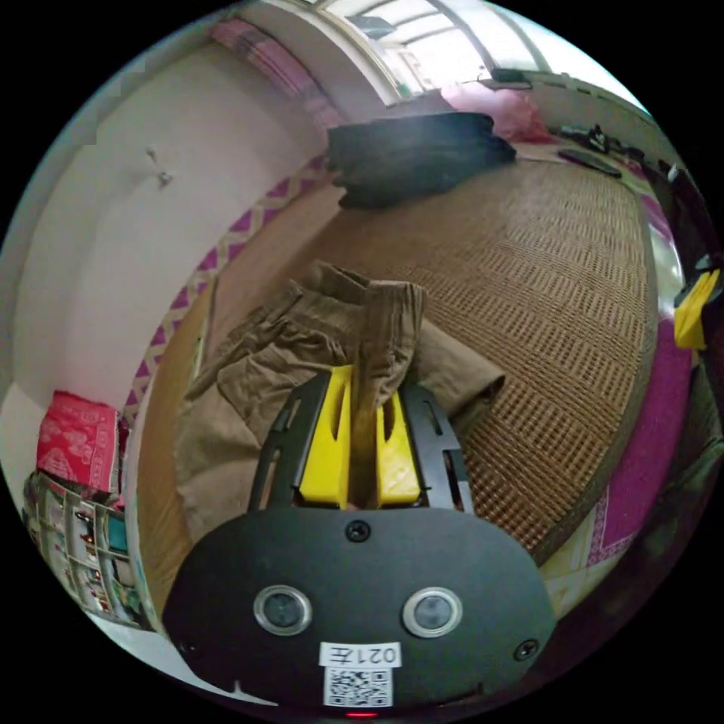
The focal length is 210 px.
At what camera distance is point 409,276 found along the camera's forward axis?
1.186ft
